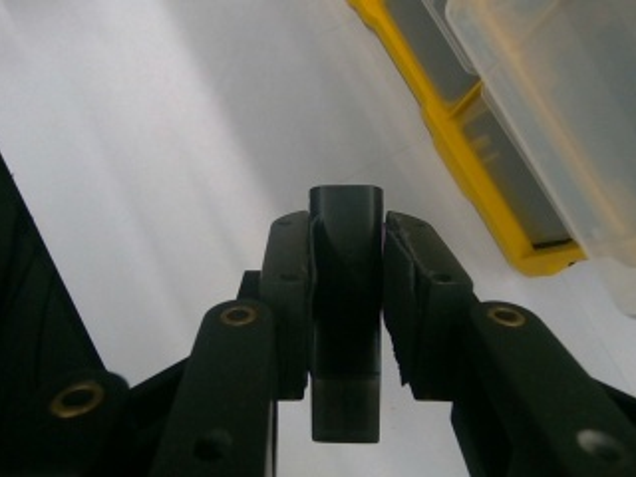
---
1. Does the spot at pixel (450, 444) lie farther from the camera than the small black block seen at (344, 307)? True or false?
True
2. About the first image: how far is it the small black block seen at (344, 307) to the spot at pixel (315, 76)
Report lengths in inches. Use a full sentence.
Between the small black block seen at (344, 307) and the spot at pixel (315, 76), the distance is 12.1 in.
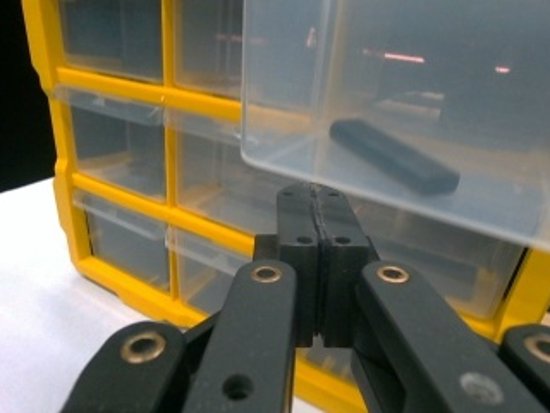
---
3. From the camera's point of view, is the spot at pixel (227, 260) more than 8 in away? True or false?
True
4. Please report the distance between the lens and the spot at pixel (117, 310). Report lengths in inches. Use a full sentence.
Relative to the camera, the spot at pixel (117, 310) sits at a depth of 14.3 in.
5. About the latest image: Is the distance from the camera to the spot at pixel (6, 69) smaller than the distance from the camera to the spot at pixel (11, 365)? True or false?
False
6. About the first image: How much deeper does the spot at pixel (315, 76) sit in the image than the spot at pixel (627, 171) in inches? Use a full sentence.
Relative to the camera, the spot at pixel (315, 76) is deeper than the spot at pixel (627, 171) by 5.8 in.
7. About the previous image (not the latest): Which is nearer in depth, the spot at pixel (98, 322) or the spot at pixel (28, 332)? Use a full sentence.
Weighing the spot at pixel (98, 322) against the spot at pixel (28, 332) for camera distance, the nearer is the spot at pixel (98, 322).
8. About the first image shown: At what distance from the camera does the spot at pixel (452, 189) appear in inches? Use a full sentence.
The distance from the camera to the spot at pixel (452, 189) is 14.0 in.
